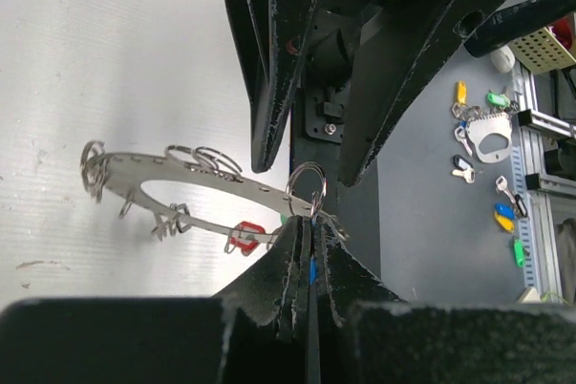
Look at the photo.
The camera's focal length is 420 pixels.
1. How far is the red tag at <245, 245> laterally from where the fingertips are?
7.1 cm left
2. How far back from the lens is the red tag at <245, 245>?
41.3 cm
